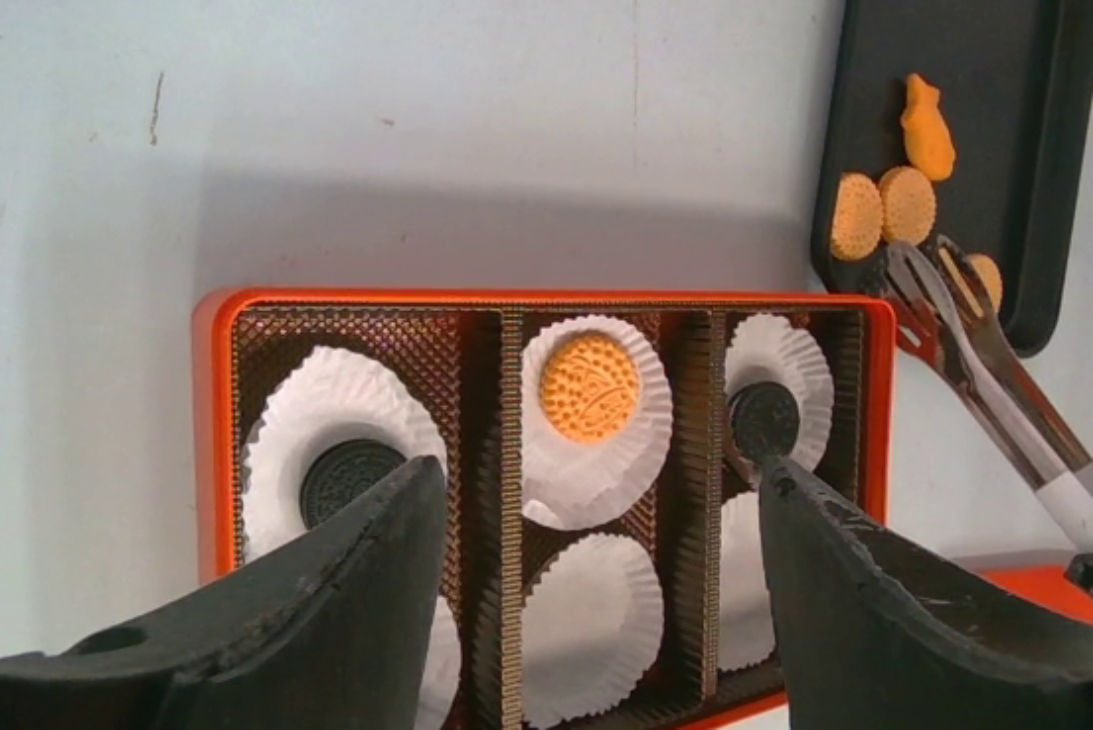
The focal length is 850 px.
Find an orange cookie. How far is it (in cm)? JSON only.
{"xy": [589, 376], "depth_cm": 38.5}
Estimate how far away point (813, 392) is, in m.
0.457
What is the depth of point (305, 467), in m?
0.324
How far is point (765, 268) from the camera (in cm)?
46.0
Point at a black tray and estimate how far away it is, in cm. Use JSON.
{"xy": [963, 22], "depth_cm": 53.5}
